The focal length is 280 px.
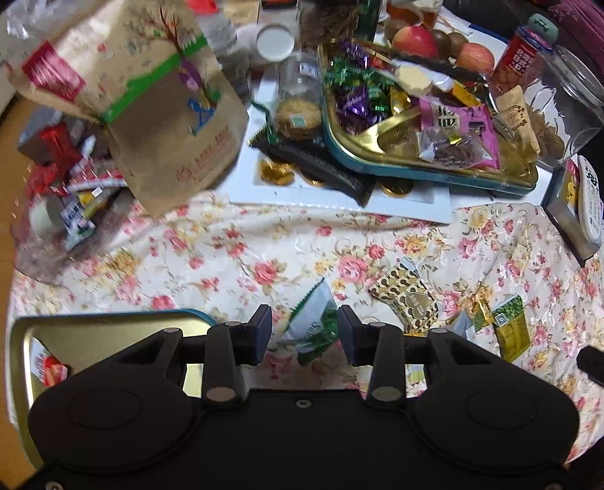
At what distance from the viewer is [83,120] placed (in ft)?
0.823

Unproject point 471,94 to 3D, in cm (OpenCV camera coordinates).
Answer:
(21.2, -19.3, 27.5)

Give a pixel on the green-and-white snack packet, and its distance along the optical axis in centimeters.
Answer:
(313, 328), 21.2 centimeters

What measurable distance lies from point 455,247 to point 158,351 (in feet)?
0.936

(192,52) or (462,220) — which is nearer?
(192,52)

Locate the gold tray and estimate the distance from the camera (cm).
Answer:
(113, 328), 23.1 cm

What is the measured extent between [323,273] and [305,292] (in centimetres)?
2.5

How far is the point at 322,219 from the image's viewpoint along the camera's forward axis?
10.12 inches

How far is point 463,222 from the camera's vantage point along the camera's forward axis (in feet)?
0.885

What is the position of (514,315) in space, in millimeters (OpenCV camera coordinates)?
(228, 76, 237)

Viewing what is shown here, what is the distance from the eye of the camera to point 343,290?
10.17 inches

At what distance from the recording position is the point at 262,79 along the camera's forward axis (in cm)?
33.0

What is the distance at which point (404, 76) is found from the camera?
25.2cm

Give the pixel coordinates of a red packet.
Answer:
(47, 368)

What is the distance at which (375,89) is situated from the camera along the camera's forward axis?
0.238 m

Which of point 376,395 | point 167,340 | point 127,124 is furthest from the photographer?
point 127,124

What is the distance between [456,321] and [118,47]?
0.389m

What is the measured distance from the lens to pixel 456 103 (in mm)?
266

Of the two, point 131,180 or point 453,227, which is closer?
point 131,180

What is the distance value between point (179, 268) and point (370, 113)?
0.237 m
